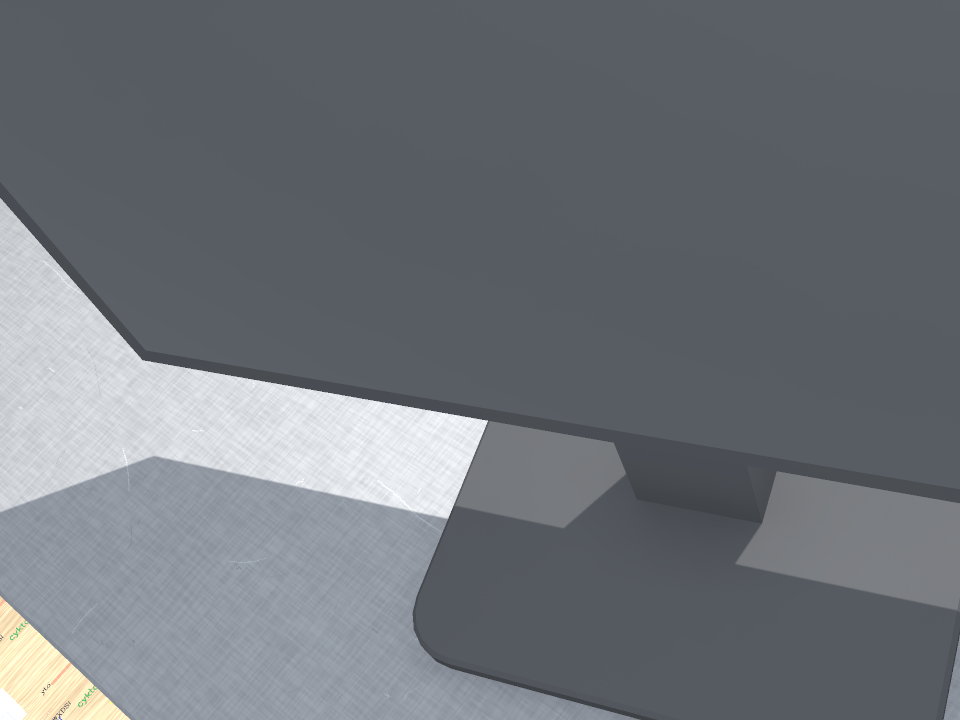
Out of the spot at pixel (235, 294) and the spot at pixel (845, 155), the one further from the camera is the spot at pixel (235, 294).
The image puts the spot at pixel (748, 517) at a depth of 21.3 inches.
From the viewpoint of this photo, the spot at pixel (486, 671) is 21.3 inches away.
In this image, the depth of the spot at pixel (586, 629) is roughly 21.1 inches.
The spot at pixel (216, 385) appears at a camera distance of 27.0 inches.
